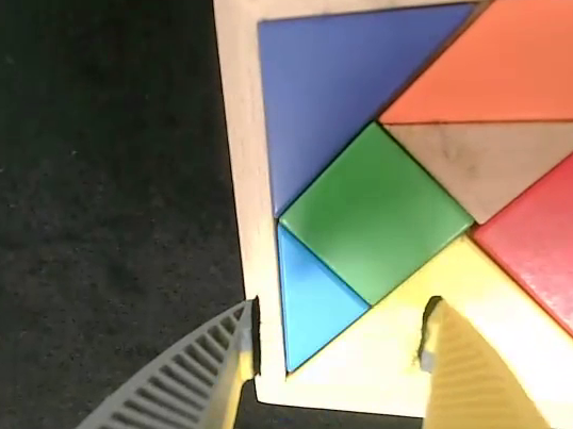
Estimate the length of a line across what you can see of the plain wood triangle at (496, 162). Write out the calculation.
Physical size ≈ 2.1 cm
Opposite edges: (496, 122), (498, 211)
Size in pixels = √((498 - 496)² + (211 - 122)²) = 89 px
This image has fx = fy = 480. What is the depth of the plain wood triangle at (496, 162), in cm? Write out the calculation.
Depth = focal length × physical size / size in pixels = 480 × 2.1 / 89 = 11.3 cm
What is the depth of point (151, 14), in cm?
12.5
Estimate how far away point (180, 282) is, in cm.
15.4
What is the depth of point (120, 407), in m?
0.088
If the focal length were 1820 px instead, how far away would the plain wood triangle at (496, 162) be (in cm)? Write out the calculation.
Depth = focal length × physical size / size in pixels = 1820 × 2.1 / 89 = 42.9 cm
